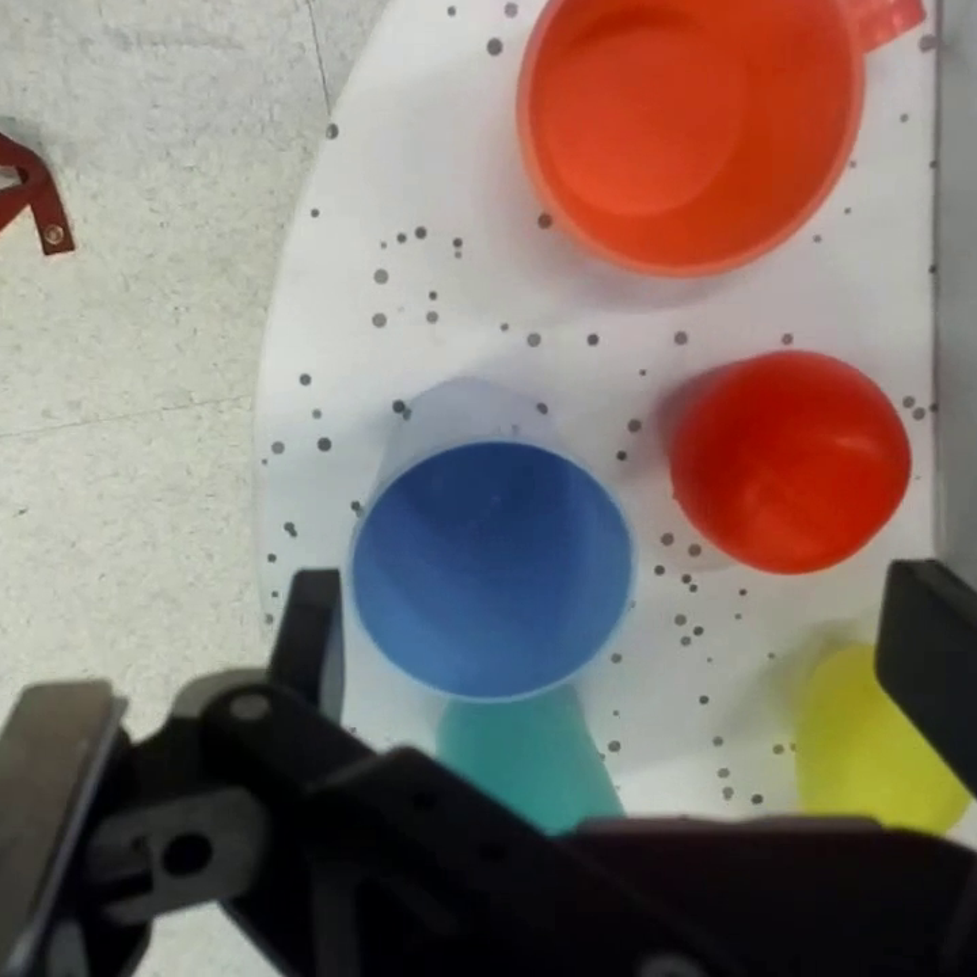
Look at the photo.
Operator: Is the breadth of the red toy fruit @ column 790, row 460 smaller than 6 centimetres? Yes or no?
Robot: yes
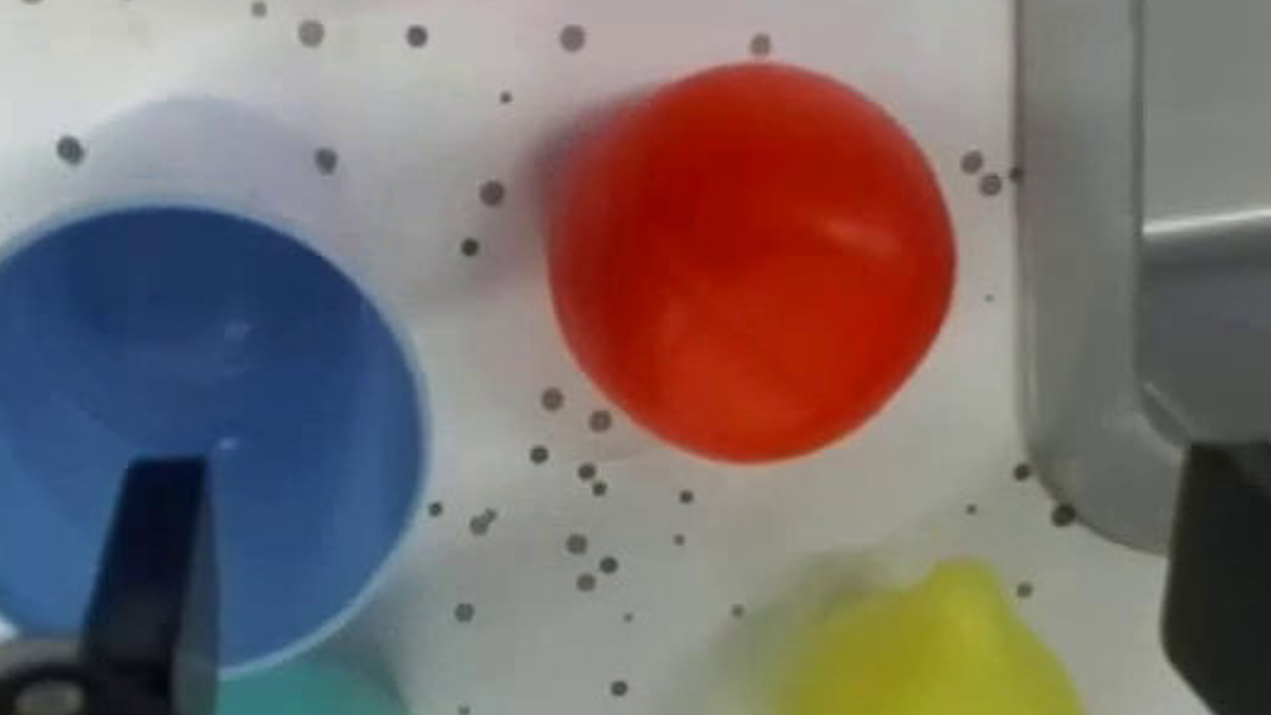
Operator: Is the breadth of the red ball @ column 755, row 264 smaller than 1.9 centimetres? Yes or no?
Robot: no
